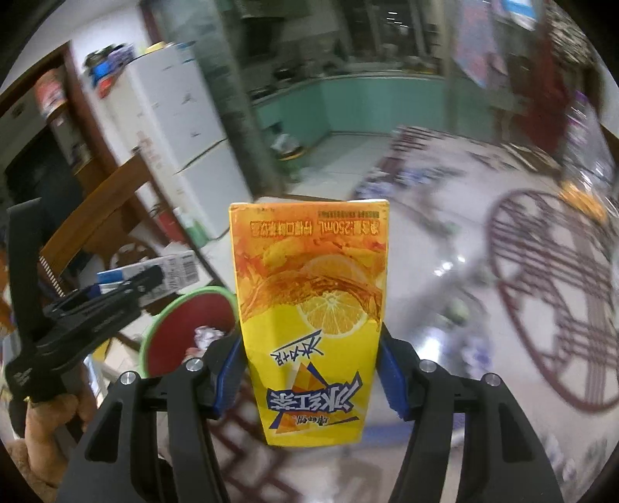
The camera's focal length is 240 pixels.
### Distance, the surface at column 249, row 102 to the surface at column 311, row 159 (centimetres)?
From the surface at column 249, row 102 to the surface at column 311, row 159 it is 102 cm.

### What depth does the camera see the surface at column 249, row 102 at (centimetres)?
From the lens, the surface at column 249, row 102 is about 131 cm away.

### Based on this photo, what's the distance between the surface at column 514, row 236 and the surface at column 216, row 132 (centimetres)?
The Euclidean distance from the surface at column 514, row 236 to the surface at column 216, row 132 measures 172 cm.

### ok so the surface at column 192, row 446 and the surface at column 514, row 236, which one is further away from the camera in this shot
Between the surface at column 514, row 236 and the surface at column 192, row 446, the one that lies farther from the camera is the surface at column 514, row 236.

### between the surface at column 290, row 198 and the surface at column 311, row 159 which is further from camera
Comparing the surface at column 290, row 198 with the surface at column 311, row 159, the object at greater depth is the surface at column 311, row 159.

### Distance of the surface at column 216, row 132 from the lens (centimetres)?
From the viewpoint of this photo, the surface at column 216, row 132 is 139 cm away.

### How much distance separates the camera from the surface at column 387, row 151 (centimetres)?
The depth at the surface at column 387, row 151 is 49 cm.

